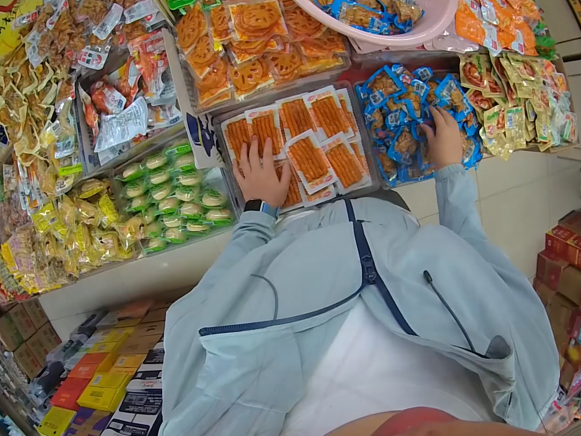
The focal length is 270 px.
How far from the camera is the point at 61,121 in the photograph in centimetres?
44.9

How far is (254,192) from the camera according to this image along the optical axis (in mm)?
533

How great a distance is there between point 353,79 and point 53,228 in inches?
32.06

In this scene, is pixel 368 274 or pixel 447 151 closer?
pixel 368 274

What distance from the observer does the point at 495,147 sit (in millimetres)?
512

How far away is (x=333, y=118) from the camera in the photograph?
532mm

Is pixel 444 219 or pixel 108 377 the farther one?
pixel 108 377

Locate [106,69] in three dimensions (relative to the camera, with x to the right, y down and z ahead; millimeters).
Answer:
(-449, -374, 466)

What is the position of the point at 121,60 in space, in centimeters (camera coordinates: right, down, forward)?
(-41.7, -39.8, 48.1)

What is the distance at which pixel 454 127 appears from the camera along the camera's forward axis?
1.451 ft

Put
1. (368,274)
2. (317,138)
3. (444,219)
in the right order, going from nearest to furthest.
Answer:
(368,274) → (444,219) → (317,138)

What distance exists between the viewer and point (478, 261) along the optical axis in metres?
0.237

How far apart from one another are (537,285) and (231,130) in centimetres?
237.7

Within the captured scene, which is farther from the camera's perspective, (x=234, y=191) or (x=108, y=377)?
(x=108, y=377)

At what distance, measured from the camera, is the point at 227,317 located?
26.1 cm

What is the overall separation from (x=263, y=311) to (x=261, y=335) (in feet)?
0.185

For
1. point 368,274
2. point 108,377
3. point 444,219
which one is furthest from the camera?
point 108,377

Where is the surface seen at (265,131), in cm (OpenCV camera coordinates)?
(-5.1, -17.9, 53.5)

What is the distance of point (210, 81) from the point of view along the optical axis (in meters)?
0.415

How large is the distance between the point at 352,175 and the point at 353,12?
33.2cm

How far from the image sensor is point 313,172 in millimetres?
541

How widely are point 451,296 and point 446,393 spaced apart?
8.6cm

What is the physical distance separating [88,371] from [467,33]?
1.791 m
